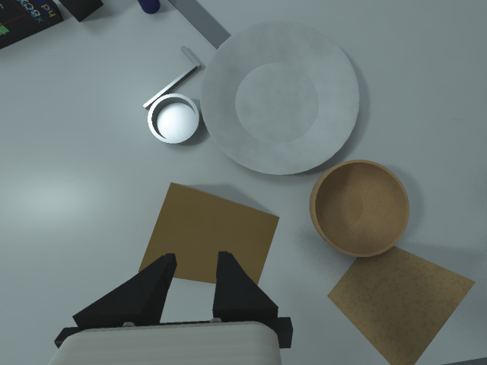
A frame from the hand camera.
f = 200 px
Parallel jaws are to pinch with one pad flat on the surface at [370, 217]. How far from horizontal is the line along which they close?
Approximately 45°.

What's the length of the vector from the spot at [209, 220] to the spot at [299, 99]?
Approximately 16.8 centimetres.

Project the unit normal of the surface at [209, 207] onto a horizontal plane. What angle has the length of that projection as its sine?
Approximately 23°.

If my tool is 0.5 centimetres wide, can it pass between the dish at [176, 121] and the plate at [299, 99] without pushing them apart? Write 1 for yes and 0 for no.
1

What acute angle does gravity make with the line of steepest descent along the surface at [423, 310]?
Approximately 15°.

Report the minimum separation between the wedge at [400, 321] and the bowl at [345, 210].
Approximately 1.4 centimetres.

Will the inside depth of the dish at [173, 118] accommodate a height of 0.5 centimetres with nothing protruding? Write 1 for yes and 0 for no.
1

